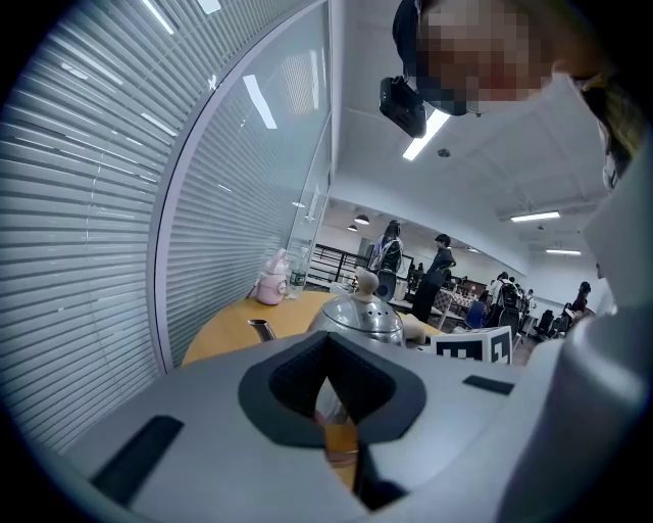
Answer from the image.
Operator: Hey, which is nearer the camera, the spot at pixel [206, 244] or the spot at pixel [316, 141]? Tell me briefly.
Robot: The spot at pixel [206, 244] is closest.
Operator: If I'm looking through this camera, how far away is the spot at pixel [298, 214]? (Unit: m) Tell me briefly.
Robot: Maybe 1.42 m.
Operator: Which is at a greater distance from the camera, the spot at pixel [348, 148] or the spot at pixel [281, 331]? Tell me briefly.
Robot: The more distant is the spot at pixel [348, 148].
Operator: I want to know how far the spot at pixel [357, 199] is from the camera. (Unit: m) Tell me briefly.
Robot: 3.44 m from the camera.
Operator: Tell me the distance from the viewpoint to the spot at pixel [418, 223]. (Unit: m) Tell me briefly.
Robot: Around 3.45 m.
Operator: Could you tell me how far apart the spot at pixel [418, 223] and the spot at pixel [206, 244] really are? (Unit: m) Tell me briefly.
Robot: Around 4.12 m, point to point.
